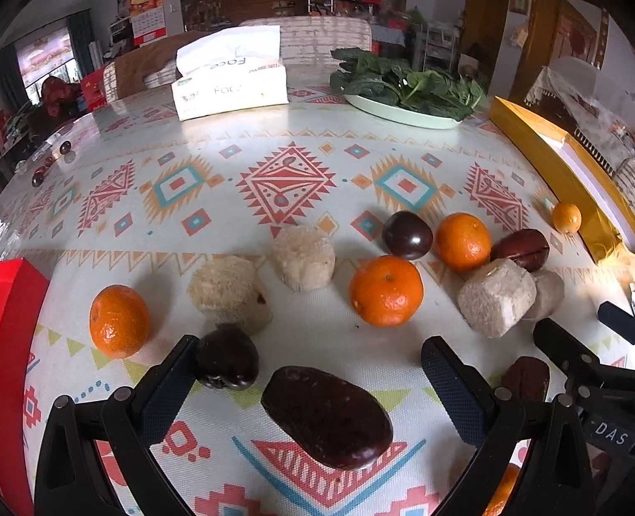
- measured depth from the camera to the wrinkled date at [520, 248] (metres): 0.12
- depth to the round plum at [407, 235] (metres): 0.13
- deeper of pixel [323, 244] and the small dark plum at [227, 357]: pixel [323, 244]
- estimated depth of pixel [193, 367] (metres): 0.09
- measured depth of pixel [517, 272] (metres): 0.10
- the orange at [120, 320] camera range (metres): 0.09
